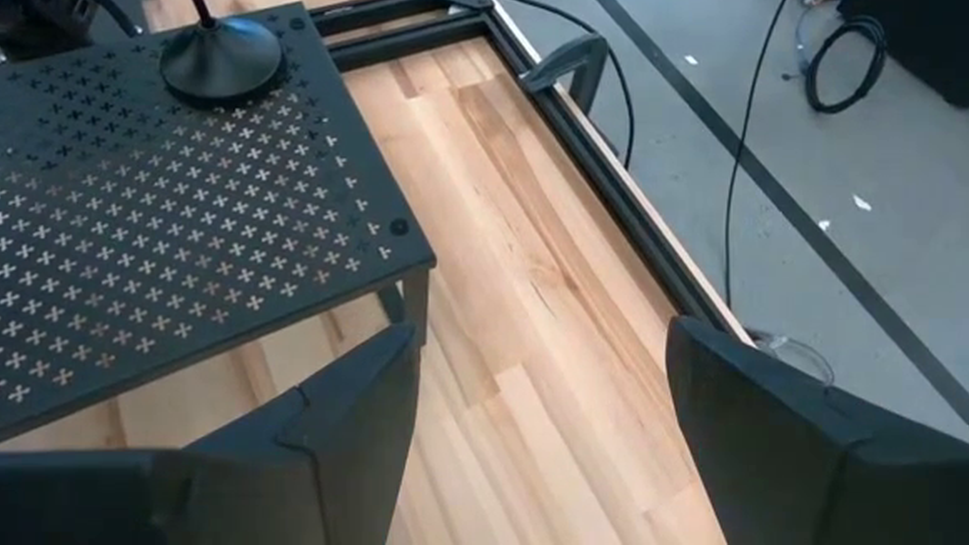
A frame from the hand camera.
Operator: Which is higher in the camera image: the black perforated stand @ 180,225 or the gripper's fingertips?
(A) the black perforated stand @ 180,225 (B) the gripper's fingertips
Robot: (A)
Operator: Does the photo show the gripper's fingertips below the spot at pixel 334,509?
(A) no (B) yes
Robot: (A)
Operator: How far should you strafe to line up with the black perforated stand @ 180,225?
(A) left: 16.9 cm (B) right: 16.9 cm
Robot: (A)
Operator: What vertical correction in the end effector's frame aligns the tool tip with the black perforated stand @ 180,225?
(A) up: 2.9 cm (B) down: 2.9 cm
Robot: (B)
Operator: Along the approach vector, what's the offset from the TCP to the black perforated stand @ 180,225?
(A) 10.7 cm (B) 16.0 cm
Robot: (B)
